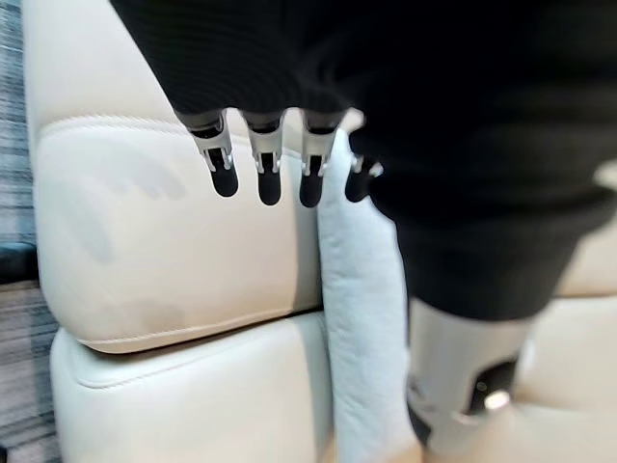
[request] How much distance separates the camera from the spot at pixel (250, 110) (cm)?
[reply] roughly 8.6 cm
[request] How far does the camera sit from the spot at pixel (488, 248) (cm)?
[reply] roughly 5.2 cm
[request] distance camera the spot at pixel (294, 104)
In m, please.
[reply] roughly 0.083 m
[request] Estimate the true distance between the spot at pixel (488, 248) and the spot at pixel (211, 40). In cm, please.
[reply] roughly 6.6 cm
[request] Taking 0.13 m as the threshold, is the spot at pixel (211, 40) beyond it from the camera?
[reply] no
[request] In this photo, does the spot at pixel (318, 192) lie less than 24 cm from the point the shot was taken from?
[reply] yes
